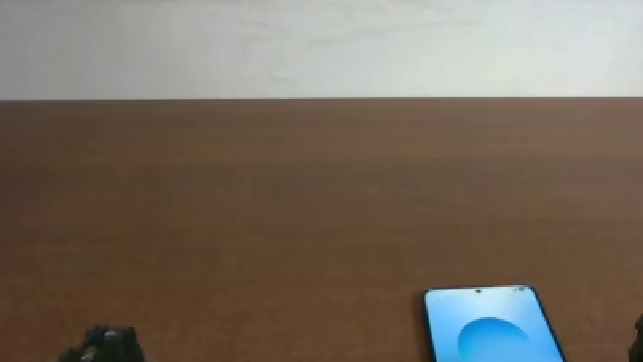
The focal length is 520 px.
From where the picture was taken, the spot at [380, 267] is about 0.366 m away.
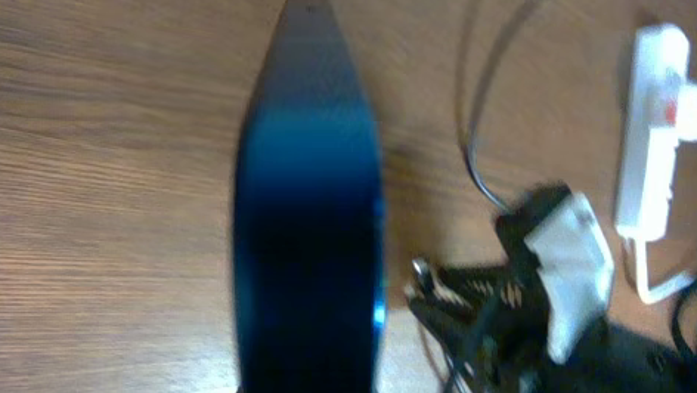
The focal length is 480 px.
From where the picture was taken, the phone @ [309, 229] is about 0.053 m away.
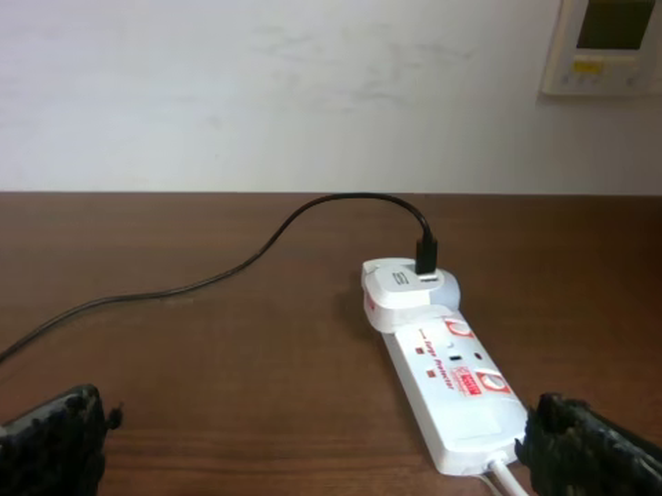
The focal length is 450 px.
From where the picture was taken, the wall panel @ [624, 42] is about 0.551 m away.
